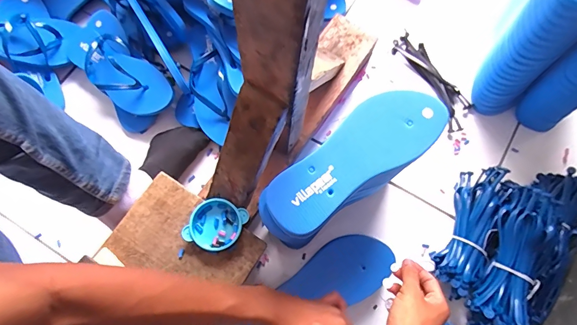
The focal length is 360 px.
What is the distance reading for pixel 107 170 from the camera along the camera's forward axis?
1.667 feet

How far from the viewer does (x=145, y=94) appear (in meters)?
0.636

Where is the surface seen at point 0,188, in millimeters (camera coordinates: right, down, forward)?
(-513, 47, 650)

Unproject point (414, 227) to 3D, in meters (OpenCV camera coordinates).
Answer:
(0.216, 0.112, 0.624)

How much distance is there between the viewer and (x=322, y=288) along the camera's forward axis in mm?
556

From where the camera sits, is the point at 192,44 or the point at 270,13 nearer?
the point at 270,13

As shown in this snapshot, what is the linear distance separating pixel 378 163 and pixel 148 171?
377 millimetres

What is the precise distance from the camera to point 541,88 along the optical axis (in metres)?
0.577

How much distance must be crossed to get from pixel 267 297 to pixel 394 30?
1.841ft

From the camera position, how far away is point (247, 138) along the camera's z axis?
0.453 m

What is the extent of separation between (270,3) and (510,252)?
0.484m

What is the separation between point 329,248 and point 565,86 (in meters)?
0.435

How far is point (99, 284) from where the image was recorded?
1.138 ft

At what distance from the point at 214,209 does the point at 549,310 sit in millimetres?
522

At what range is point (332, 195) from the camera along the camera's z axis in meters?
0.412

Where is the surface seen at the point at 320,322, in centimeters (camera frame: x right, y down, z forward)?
(4.0, 19.6, 44.6)

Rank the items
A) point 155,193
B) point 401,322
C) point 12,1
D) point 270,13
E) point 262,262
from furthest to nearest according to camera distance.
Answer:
1. point 12,1
2. point 262,262
3. point 155,193
4. point 401,322
5. point 270,13

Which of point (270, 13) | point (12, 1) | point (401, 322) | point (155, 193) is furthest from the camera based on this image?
point (12, 1)

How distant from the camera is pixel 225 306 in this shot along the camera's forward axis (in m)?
0.410

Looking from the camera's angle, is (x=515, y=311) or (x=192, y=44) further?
(x=192, y=44)

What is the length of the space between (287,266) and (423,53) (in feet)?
1.571

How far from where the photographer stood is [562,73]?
537 millimetres

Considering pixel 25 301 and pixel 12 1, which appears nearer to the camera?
pixel 25 301
